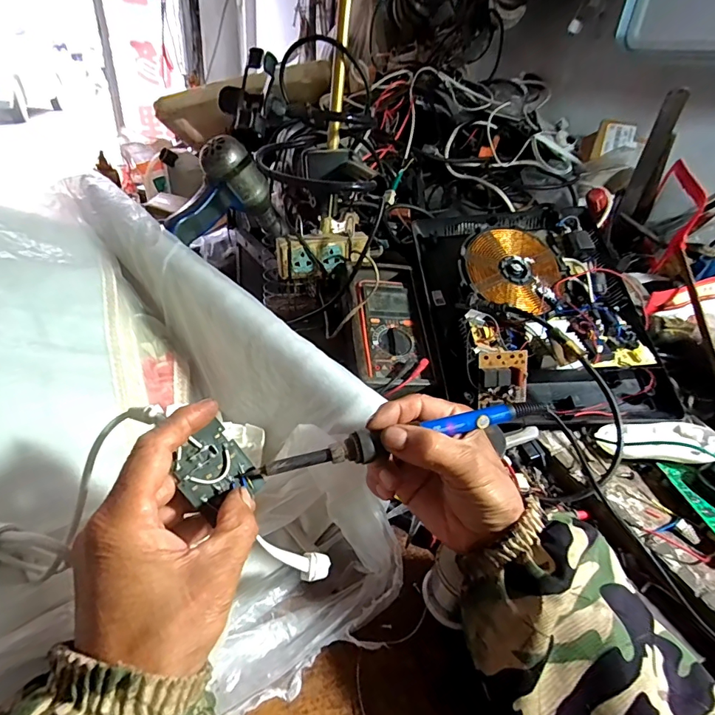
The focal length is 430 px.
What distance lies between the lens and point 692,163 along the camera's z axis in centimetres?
104.9

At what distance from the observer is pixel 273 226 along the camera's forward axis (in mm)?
620

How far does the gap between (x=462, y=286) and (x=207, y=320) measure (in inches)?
13.11

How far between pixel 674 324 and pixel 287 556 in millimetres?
648

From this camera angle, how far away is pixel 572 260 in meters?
0.63

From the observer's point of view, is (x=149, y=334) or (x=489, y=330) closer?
(x=149, y=334)

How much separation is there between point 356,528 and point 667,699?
219mm

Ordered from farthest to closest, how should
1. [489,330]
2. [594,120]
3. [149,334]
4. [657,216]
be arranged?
1. [594,120]
2. [657,216]
3. [489,330]
4. [149,334]

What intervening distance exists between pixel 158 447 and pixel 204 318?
0.24 metres

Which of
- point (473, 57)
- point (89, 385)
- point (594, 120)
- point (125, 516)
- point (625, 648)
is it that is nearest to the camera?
point (125, 516)

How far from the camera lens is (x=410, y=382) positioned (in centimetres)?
51.6

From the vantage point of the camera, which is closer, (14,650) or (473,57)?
(14,650)

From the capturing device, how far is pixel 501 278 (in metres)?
0.59

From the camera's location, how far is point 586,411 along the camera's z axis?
19.98 inches

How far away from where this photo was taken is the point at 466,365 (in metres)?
0.50

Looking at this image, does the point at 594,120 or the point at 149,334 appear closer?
the point at 149,334

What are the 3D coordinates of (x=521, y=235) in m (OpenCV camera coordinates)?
(0.240, -0.180, 0.632)

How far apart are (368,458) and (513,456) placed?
27.6 cm

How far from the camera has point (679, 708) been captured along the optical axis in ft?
0.85

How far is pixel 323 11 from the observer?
2020 millimetres

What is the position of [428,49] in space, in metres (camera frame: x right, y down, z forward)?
(0.215, -0.937, 1.310)

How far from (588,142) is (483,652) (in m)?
1.06

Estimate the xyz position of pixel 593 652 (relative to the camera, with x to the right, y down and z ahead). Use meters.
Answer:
(0.143, 0.178, 0.260)
